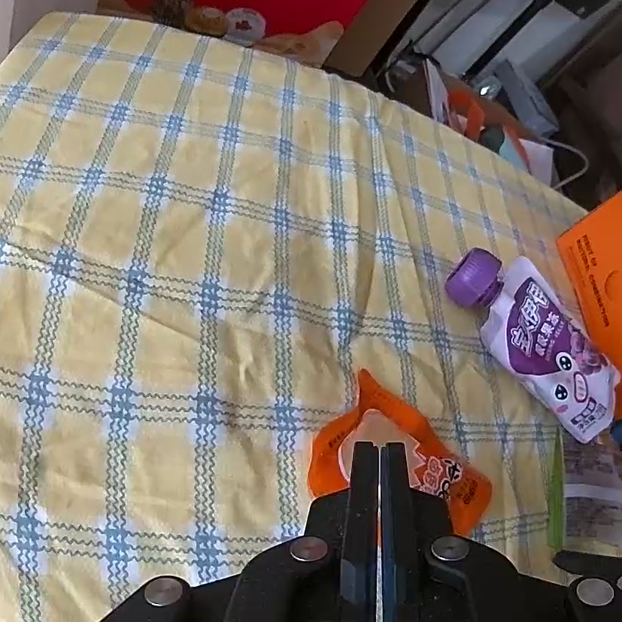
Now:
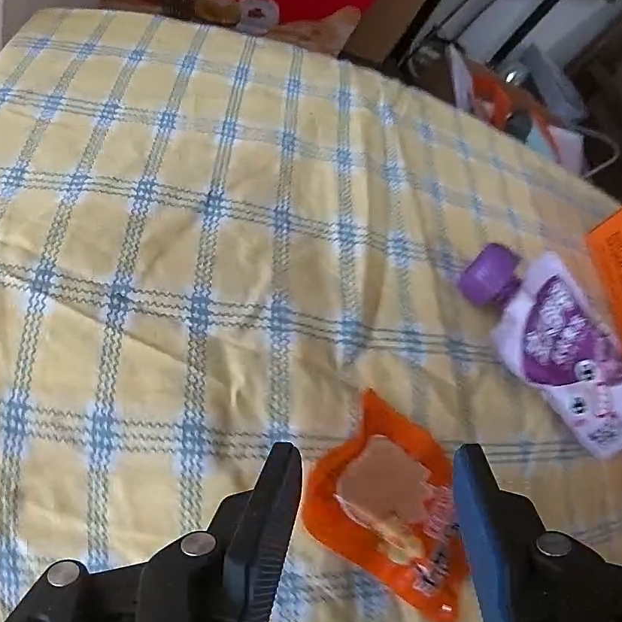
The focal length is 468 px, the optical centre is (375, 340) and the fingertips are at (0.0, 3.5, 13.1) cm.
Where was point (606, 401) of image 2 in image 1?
[584, 388]
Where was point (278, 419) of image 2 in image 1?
[282, 394]
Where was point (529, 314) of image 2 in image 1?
[511, 312]
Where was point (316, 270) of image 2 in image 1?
[313, 264]
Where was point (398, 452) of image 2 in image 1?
[390, 425]
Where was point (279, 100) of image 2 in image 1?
[275, 109]
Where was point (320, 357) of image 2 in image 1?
[319, 341]
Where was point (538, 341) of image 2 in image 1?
[521, 335]
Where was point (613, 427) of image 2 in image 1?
[593, 411]
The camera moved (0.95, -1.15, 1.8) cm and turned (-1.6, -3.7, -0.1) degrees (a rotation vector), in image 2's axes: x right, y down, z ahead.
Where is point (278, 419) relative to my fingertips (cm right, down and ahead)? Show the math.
Match in image 1: (282, 394)
Lens distortion: small
Without the rotation = (282, 394) rotated by (1.6, 3.7, 0.1) degrees = (313, 380)
Shift in y = 380 - 419 = -39 px
Pixels from centre = 380 - 340 = 40 px
Depth = (focal length * move down - pixels from centre * move ahead) / shift = (468 * (-1.15) - 40 * 1.8) / (-39) = (-538.2 - 72) / (-39) = -610.2 / (-39) = 15.6 cm
Right of the camera = (x - centre x) * depth / focal length = (278 - 375) * 15.6 / 468 = -3.2 cm
Down from the camera = (y - centre y) * depth / focal length = (419 - 340) * 15.6 / 468 = 2.6 cm
From the fingertips = (right, down, depth) - fingertips = (-3.2, 2.6, 15.6) - (0.0, 3.5, 13.1) = (-3.2, -0.9, 2.5) cm
Would the fingertips close on that exact spot? no
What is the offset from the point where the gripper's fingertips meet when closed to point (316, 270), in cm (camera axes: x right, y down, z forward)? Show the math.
Match in image 1: (313, 264)
Lens distortion: small
Without the rotation = (313, 264) rotated by (1.6, 3.7, 0.1) degrees = (343, 251)
Shift in x = 343 - 316 = 27 px
Pixels from centre = 343 - 375 = -32 px
Depth = (focal length * move right - pixels from centre * move ahead) / shift = (468 * 0.95 - (-32) * 1.8) / 27 = (444.6 - (-57.6)) / 27 = 502.2 / 27 = 18.6 cm
Right of the camera = (x - centre x) * depth / focal length = (316 - 375) * 18.6 / 468 = -2.3 cm
Down from the camera = (y - centre y) * depth / focal length = (270 - 340) * 18.6 / 468 = -2.8 cm
From the fingertips = (right, down, depth) - fingertips = (-2.3, -2.8, 18.6) - (0.0, 3.5, 13.1) = (-2.3, -6.3, 5.5) cm
Would the fingertips close on that exact spot? no
